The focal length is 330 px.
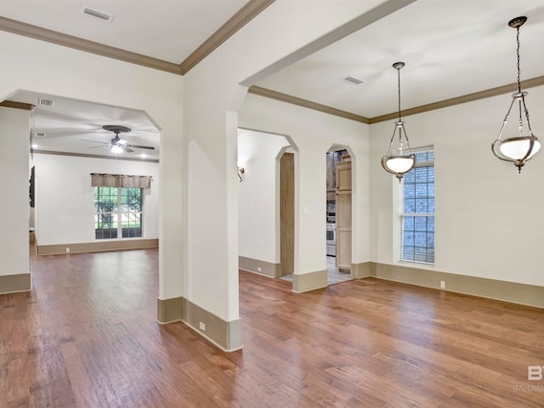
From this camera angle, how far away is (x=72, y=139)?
26.4 ft

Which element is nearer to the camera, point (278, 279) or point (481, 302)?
point (481, 302)

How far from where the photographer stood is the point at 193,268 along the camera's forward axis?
3757 mm

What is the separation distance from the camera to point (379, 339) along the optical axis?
3.33 m

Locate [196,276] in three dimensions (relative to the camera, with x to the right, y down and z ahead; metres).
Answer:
(-0.84, 0.81, 3.70)

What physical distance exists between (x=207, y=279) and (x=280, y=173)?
11.2 ft

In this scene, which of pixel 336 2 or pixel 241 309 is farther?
pixel 241 309

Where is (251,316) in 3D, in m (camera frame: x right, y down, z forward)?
(-0.25, 1.41, 4.13)

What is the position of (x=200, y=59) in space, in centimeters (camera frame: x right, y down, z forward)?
(-78, -157, 361)

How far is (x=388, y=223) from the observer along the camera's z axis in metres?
5.96

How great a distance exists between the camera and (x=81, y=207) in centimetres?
1008

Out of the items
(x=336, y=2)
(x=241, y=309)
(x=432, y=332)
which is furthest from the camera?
(x=241, y=309)

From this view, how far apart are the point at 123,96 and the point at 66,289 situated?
12.4 ft

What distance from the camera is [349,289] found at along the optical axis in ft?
17.8

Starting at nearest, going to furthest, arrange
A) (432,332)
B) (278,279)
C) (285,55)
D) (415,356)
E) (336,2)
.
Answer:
1. (336,2)
2. (285,55)
3. (415,356)
4. (432,332)
5. (278,279)

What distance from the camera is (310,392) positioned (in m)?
2.40

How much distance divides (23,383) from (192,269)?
167cm

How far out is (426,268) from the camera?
5.47 metres

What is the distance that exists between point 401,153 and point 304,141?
1.64 metres

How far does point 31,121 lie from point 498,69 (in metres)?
7.77

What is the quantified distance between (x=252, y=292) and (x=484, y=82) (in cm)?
455

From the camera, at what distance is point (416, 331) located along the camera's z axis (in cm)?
355

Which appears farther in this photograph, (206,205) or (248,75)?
(206,205)
